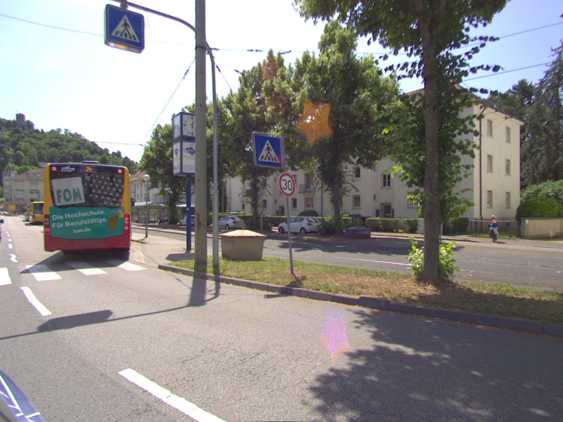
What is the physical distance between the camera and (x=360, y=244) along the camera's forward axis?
62.8 ft

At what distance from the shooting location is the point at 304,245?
18640 millimetres

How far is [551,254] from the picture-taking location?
47.0 ft

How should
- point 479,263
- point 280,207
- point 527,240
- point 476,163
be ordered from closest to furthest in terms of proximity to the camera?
point 476,163 → point 479,263 → point 527,240 → point 280,207

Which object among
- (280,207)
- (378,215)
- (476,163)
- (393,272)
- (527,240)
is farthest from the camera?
(280,207)

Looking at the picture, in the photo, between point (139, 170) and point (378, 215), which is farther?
point (139, 170)

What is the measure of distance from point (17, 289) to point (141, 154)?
38397mm

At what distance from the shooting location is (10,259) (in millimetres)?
12820

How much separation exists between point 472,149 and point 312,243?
46.7ft

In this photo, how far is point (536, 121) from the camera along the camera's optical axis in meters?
40.1

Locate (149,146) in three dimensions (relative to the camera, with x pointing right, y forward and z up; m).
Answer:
(-17.27, 45.78, 8.21)

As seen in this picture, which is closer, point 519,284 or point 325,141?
point 519,284

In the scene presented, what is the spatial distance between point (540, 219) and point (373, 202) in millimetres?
14104

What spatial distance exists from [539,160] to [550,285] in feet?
121

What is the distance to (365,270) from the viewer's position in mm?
9515

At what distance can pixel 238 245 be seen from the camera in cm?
1066

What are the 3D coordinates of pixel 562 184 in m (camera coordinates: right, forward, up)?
(26.40, 32.83, 2.44)

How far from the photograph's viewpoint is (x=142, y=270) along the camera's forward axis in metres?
9.83

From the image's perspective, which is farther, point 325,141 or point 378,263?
point 325,141

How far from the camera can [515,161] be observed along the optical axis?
108 ft

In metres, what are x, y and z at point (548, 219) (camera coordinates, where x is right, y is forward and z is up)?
(19.49, 25.59, -0.63)

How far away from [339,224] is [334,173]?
11.0 feet

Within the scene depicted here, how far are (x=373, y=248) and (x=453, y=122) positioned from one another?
36.7 ft
